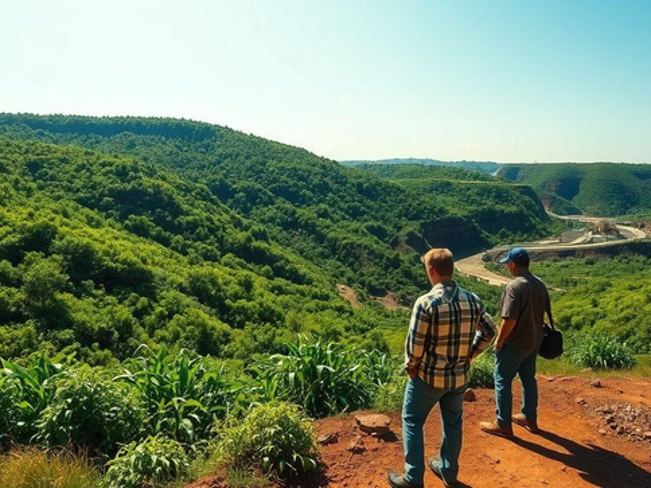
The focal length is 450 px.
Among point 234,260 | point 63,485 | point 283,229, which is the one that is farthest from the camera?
point 283,229

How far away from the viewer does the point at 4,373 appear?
4676 millimetres

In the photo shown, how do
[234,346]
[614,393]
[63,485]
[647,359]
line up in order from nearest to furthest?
[63,485]
[614,393]
[647,359]
[234,346]

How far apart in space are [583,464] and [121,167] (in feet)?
190

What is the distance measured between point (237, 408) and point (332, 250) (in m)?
67.7

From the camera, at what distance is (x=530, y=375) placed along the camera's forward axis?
500 cm

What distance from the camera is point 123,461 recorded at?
12.3ft

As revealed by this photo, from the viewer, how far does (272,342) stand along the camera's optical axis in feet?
84.9

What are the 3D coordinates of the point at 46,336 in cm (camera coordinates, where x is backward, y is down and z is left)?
(-2124, 438, 1316)

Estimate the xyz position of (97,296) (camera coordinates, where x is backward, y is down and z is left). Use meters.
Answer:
(-27.22, 3.17, 13.76)

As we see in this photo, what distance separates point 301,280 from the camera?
51.7m

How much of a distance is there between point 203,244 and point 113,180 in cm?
1352

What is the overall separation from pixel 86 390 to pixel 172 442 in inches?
38.7

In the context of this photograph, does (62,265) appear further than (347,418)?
Yes

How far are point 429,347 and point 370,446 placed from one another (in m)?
1.68

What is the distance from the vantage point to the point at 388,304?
6156cm

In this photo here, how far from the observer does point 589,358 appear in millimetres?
9089

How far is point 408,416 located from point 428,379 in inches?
14.8

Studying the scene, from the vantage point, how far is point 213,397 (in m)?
5.10

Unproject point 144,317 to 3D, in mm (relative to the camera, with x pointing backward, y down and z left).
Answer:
(-26386, 4323, 10573)

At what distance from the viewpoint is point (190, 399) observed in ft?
15.5

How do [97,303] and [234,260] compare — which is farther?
[234,260]

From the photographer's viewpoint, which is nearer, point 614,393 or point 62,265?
point 614,393
